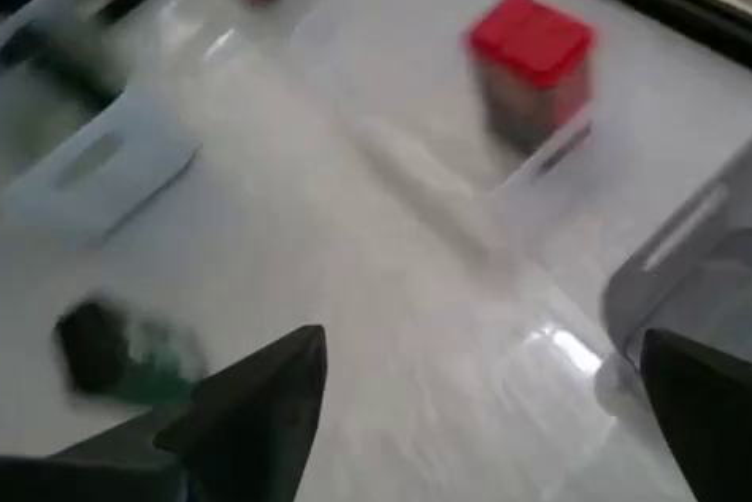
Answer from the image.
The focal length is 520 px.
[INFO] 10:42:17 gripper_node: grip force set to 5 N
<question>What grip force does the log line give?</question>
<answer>5 N</answer>
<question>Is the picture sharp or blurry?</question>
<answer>Blurry, as if from motion</answer>
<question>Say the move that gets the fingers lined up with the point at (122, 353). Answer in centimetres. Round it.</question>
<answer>The horizontal and vertical correction to target the point at (122, 353) is 18 centimetres to the left and 8 centimetres down.</answer>
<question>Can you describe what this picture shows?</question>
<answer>A blurry view past two dark gripper fingers of a shiny pale surface with plastic bins, a red-topped container and a dark green and white item.</answer>
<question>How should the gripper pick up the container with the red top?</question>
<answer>Grip it gently by its sides and keep it upright in case the lid is loose.</answer>
